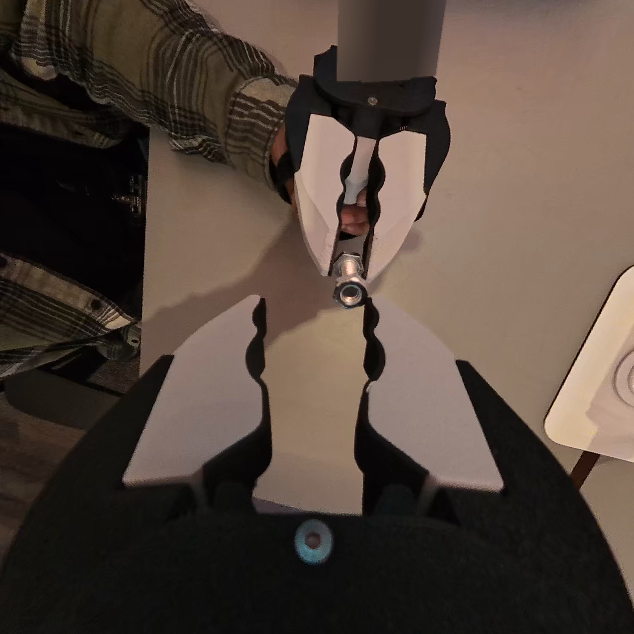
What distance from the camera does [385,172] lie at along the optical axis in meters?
0.169

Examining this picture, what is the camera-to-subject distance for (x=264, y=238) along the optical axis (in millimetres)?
364

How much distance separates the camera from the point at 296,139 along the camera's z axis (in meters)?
0.172

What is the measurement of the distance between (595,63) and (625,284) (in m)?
0.209

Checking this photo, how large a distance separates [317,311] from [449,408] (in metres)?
0.307

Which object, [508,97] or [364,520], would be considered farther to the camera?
[508,97]

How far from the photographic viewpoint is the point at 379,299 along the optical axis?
0.396 feet

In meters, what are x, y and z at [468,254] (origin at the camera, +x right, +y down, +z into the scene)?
(0.163, -0.067, 0.343)

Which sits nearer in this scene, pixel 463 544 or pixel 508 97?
pixel 463 544

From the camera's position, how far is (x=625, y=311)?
33.6cm

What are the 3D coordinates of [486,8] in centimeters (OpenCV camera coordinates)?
(14.9, -27.2, 28.5)

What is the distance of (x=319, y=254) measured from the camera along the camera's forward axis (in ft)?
0.511

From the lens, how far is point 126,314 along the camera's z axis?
406mm

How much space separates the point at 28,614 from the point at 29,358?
41.7 cm

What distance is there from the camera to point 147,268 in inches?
15.28

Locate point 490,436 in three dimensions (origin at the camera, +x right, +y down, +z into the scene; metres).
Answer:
(0.038, 0.026, 0.070)

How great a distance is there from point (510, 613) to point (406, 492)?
0.020m

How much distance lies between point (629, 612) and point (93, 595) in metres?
0.076

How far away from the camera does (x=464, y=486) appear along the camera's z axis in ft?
0.199

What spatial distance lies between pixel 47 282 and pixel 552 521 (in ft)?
1.301
